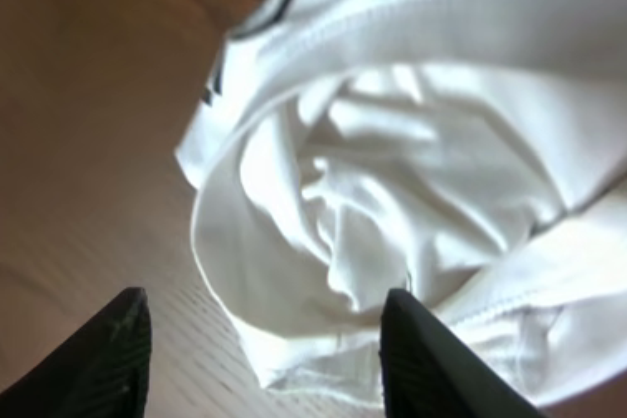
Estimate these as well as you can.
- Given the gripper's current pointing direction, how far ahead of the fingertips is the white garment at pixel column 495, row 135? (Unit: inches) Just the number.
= 2.7
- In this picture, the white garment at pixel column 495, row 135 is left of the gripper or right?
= right
